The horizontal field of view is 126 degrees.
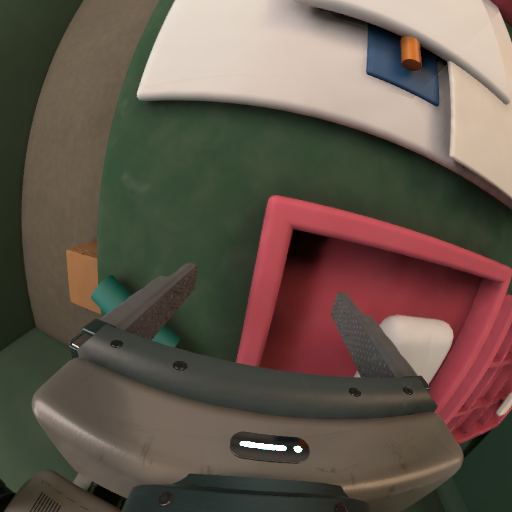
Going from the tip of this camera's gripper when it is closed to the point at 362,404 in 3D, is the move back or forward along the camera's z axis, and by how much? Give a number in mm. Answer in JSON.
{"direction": "back", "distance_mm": 147}

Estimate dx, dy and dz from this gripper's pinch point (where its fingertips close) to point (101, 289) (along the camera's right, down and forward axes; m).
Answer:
(-0.210, 0.012, 0.048)

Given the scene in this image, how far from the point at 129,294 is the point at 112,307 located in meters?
0.031

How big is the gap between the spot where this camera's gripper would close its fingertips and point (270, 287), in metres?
0.016

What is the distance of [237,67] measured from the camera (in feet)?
0.663

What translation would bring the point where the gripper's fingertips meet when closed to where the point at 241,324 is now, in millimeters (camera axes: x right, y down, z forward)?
(-28, 60, 94)

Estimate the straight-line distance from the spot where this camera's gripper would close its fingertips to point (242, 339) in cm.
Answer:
7.3

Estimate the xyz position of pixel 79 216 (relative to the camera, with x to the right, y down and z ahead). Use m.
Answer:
(-0.983, -0.220, 1.020)

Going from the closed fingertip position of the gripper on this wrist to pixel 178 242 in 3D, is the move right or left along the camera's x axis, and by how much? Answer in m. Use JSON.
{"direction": "left", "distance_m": 0.105}

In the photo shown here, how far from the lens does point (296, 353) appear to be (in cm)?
29.3

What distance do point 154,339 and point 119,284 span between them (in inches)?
3.48

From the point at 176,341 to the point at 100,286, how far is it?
125 mm

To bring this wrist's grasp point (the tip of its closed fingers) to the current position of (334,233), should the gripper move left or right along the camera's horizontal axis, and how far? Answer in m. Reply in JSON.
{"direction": "right", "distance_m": 0.064}

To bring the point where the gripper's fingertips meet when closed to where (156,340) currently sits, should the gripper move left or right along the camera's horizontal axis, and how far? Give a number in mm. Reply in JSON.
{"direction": "left", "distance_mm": 137}

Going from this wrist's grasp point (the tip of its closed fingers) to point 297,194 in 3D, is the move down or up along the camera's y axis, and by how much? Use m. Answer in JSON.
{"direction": "up", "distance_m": 0.102}

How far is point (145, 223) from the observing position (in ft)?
0.899

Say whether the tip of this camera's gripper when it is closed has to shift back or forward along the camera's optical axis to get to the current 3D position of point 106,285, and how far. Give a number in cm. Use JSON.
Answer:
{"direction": "forward", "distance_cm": 5.3}

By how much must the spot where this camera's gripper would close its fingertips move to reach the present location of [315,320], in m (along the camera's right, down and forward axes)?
(0.066, 0.050, 0.074)

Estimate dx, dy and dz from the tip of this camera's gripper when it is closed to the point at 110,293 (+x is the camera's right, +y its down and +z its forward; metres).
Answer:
(-0.198, 0.017, 0.052)

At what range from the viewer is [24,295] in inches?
45.11
